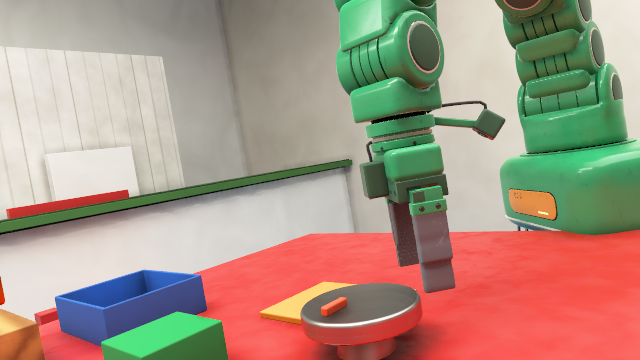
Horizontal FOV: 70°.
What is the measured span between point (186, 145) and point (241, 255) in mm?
1357

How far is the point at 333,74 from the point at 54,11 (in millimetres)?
1828

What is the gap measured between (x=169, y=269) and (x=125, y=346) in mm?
1879

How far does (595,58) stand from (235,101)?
11.027ft

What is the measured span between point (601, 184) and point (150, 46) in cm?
330.7

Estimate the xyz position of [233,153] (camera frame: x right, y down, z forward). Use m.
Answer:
(-0.726, -0.222, 3.821)

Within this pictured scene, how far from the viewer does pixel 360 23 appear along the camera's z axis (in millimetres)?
439

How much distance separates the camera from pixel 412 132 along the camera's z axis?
1.428 feet

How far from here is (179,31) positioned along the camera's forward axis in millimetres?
3541

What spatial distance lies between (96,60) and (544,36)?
6.918 feet

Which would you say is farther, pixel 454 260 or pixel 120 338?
pixel 454 260

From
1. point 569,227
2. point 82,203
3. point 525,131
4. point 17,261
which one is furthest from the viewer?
point 82,203

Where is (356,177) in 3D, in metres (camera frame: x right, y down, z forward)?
(0.252, -0.017, 3.148)

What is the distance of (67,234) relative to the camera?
185.4 cm

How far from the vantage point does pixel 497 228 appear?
254.4cm

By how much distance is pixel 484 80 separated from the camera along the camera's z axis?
8.118 ft

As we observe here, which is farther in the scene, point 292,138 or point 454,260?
point 292,138

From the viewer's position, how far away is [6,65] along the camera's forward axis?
1956 millimetres

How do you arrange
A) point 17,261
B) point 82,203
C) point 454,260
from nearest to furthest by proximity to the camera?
1. point 454,260
2. point 17,261
3. point 82,203

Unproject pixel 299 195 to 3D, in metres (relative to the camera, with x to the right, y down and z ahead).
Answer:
(-0.129, 0.097, 2.855)

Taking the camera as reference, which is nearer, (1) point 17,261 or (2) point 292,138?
(1) point 17,261

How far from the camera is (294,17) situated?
130.44 inches

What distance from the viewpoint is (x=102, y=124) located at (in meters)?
2.23
